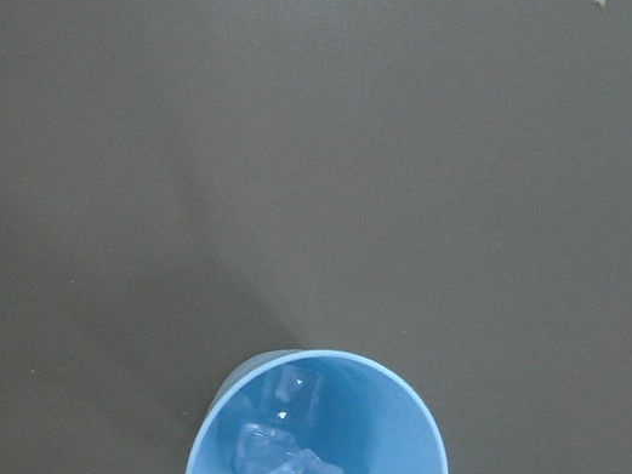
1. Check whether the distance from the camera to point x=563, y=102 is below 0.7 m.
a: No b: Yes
b
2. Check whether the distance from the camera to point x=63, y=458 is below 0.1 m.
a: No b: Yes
a
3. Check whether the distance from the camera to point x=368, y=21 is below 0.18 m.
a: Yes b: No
b
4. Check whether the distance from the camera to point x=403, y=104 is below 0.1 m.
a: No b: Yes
a
